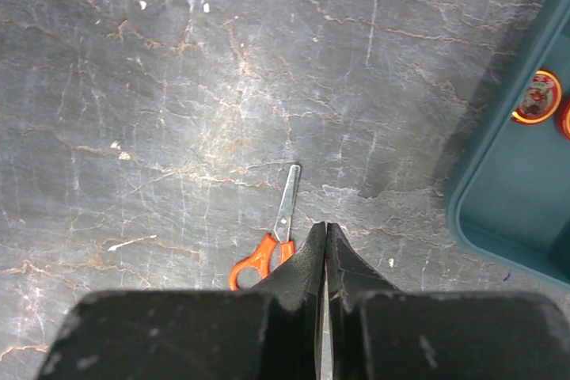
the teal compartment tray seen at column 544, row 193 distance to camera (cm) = 18
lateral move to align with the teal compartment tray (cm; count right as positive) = 12
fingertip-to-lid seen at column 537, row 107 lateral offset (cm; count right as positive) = 10
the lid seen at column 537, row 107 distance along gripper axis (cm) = 5
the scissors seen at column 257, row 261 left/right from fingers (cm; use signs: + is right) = -4
